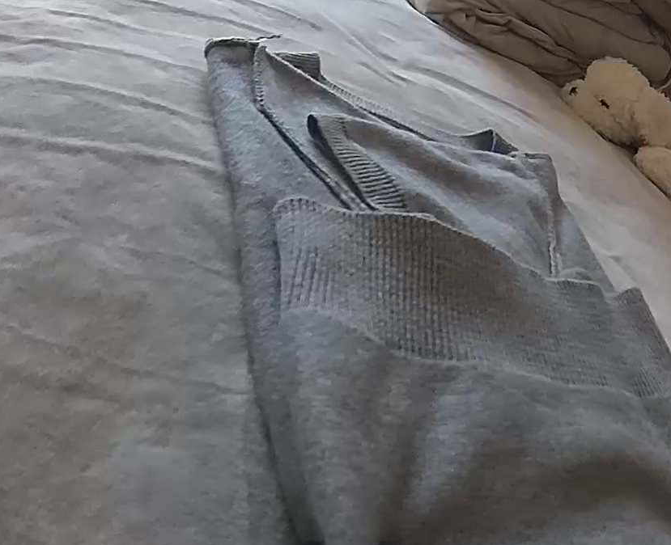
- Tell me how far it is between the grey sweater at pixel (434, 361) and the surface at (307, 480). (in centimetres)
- ~7.5 centimetres
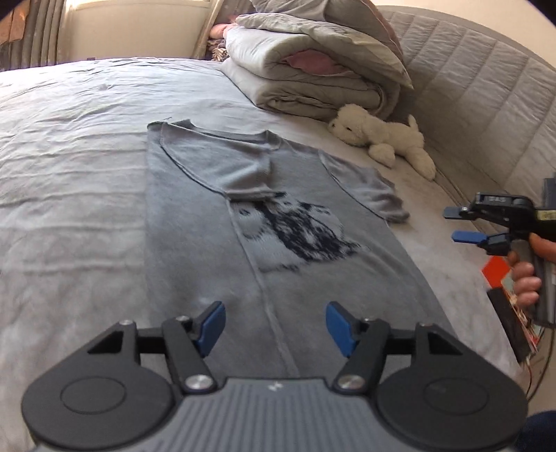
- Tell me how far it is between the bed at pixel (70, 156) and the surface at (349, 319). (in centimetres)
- ~42.8 centimetres
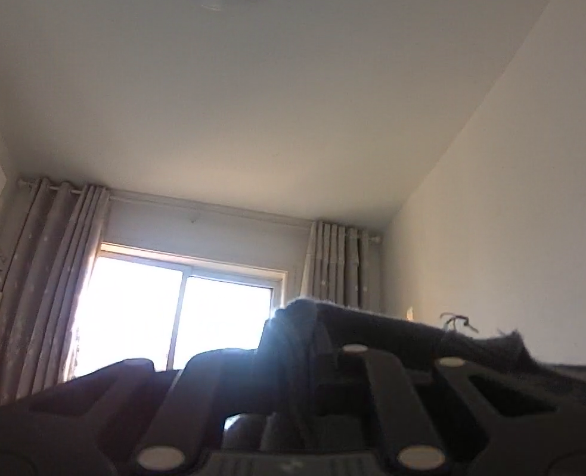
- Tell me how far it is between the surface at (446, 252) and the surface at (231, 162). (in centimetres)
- ~133.5 centimetres
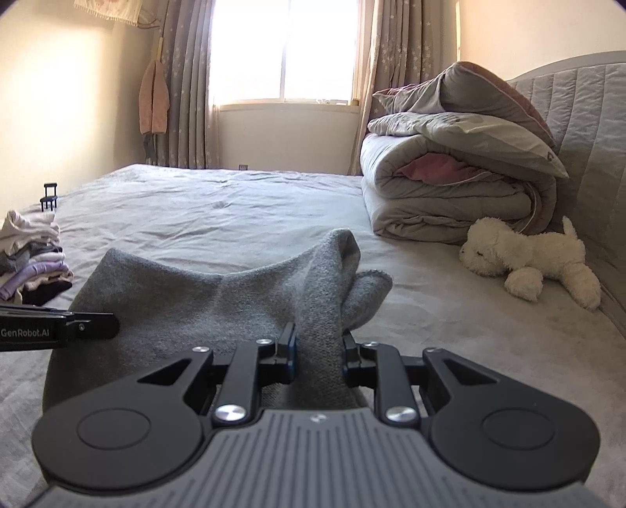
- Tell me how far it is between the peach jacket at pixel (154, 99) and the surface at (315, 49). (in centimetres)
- ~148.7 centimetres
